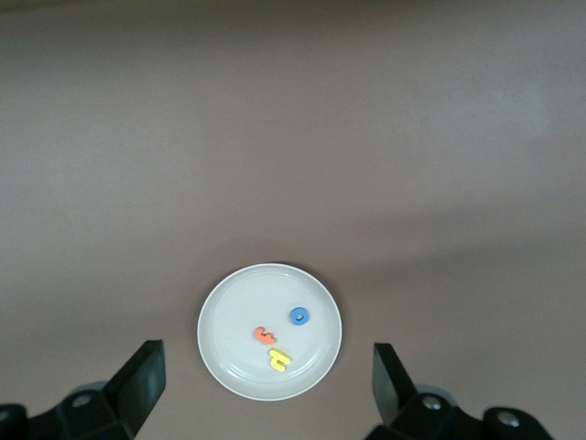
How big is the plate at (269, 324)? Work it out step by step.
Actual size ≈ 19.7 cm
Edges: (198, 331), (341, 331)
Size in pixels = 341 − 198 = 143 px
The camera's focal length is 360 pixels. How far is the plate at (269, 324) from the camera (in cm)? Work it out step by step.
Distance from the camera = focal length × actual size ÷ size in pixels = 360 × 19.7 ÷ 143 = 49.6 cm
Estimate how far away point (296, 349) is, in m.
0.51
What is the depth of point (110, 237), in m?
0.48
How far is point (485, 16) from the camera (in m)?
0.47
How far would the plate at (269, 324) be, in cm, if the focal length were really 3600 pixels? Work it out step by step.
Distance from the camera = focal length × actual size ÷ size in pixels = 3600 × 19.7 ÷ 143 = 495.9 cm
